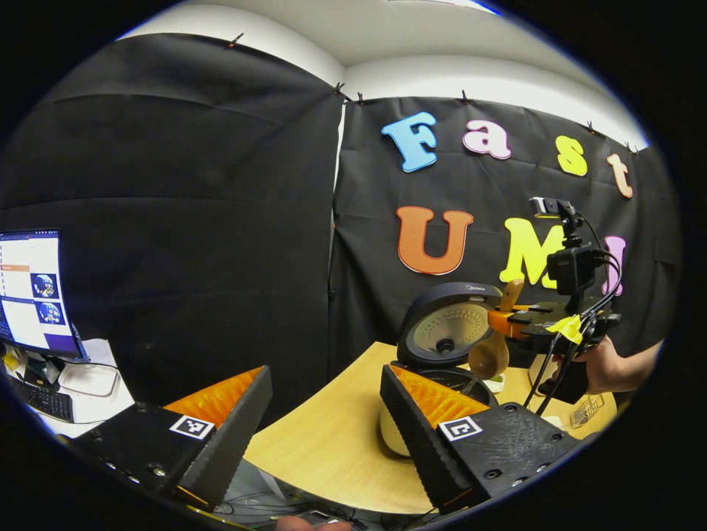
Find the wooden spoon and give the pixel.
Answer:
(489, 356)

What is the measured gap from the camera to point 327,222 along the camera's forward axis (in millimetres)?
1032

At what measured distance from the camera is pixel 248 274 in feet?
2.510

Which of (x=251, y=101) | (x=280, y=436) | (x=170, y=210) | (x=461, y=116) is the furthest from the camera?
(x=461, y=116)

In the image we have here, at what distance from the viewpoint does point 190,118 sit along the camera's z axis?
47.7cm

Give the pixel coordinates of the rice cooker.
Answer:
(398,436)

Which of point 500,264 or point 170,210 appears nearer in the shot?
point 170,210

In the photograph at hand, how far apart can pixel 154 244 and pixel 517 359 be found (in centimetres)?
142.6

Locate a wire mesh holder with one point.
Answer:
(586, 410)

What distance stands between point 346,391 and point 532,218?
3.390 ft

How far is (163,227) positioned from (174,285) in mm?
202

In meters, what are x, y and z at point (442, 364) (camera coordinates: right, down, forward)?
(0.203, 0.249, 0.459)

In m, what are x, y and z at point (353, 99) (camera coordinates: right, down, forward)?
(0.022, -1.068, 1.031)

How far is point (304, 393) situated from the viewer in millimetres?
1031

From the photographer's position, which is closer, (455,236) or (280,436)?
(280,436)

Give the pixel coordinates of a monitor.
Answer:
(21, 288)

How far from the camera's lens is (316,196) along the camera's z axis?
0.961 metres

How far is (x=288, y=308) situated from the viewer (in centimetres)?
91.3

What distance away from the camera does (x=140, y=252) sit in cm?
46.7

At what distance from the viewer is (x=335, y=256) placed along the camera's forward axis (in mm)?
1074

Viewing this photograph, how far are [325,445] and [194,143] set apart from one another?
98.0 cm
